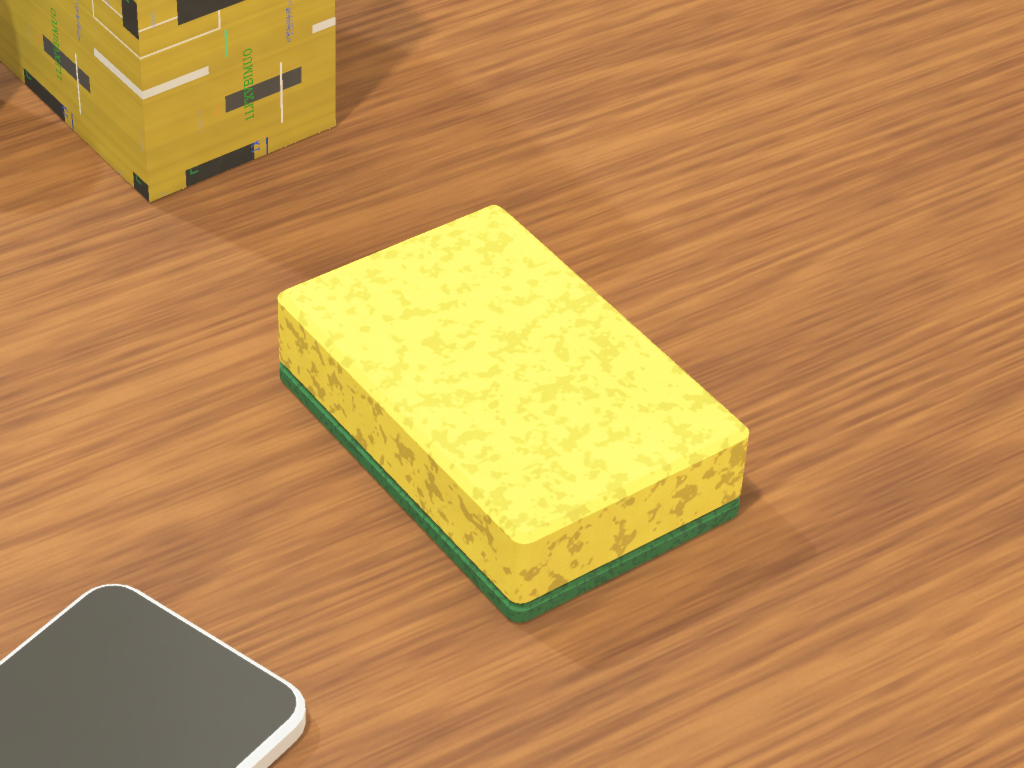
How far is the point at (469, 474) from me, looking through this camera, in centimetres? 66.7 cm
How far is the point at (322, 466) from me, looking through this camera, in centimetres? 71.2 cm
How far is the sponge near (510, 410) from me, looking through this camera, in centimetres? 68.5 cm
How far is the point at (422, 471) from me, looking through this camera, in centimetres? 68.1 cm
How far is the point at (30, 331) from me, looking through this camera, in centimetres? 74.7 cm
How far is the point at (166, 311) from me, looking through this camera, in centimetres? 75.6 cm
